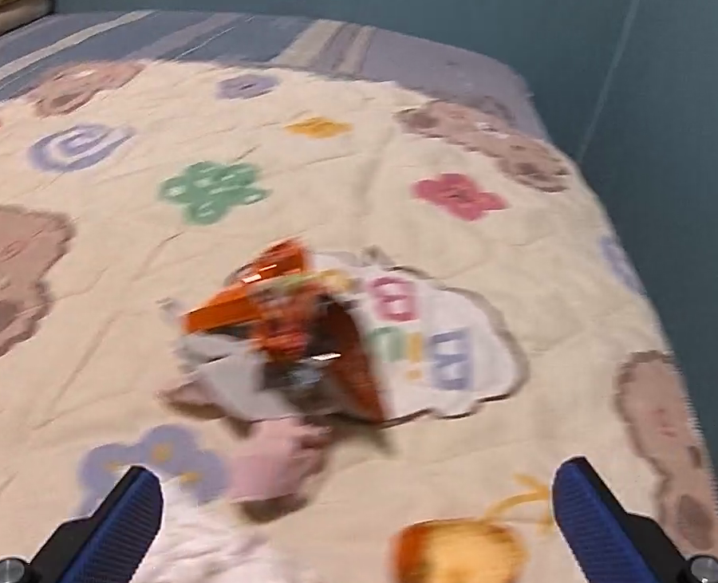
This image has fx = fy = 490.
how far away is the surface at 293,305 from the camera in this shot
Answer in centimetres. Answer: 22.5 centimetres.
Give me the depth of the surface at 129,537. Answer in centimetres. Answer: 8.7 centimetres.
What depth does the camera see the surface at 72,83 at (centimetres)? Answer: 59.0 centimetres.
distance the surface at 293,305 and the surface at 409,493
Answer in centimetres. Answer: 11.0 centimetres.
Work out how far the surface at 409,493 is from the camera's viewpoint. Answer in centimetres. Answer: 23.0 centimetres.
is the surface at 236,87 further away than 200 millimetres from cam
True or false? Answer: True.
